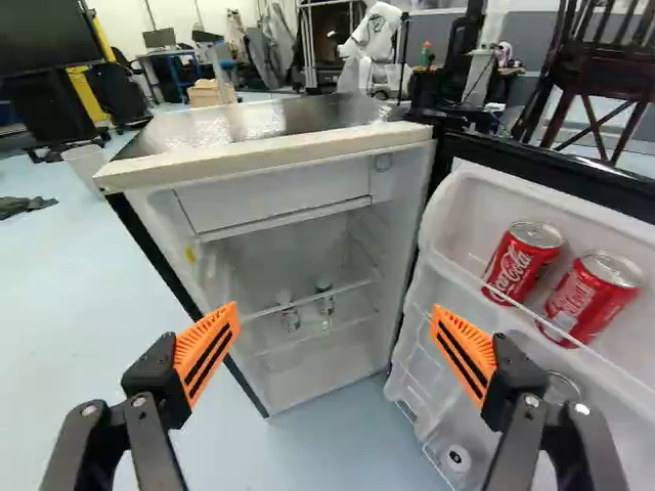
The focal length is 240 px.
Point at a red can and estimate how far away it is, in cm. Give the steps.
Location: (530, 244)
Edge pixels: (497, 289), (546, 224)
Apparent span = sqrt((546 - 497)^2 + (289 - 224)^2) = 81 px
Actual span: about 9.1 cm
Distance from the camera = focal length * actual span / apparent span = 240 * 9.1 / 81 = 27.0 cm
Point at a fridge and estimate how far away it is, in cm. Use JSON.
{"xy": [215, 209], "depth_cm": 36.5}
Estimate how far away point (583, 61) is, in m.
1.215
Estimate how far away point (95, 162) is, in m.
1.800
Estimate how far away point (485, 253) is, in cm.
36.3
